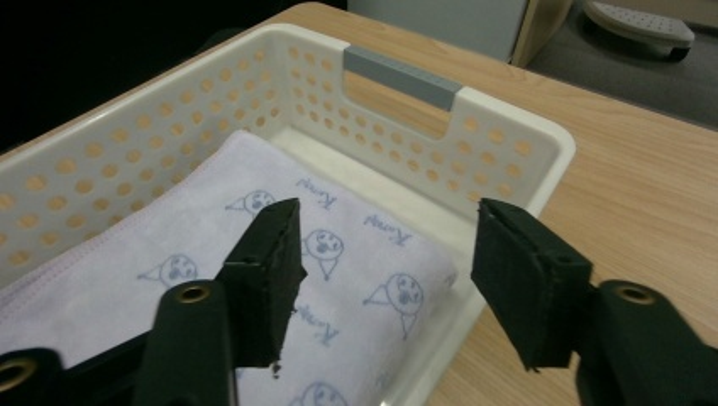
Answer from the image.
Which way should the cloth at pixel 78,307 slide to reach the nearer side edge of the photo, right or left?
Left
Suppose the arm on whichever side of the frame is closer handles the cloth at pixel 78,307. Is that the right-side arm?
No
